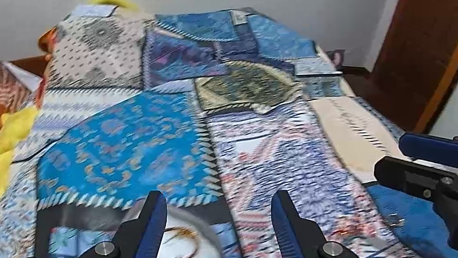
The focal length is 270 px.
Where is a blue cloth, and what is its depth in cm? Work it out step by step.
Location: (280, 43)
Edges: (252, 30), (309, 57)
Size in pixels = √((309 − 252)² + (57 − 30)²) = 63 px
Real size ≈ 19.4 cm
Depth = focal length × real size ÷ size in pixels = 270 × 19.4 ÷ 63 = 83.1 cm
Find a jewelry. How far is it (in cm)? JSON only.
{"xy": [181, 231], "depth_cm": 23.3}
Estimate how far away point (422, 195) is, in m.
0.109
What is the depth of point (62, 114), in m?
0.471
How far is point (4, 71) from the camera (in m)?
0.694
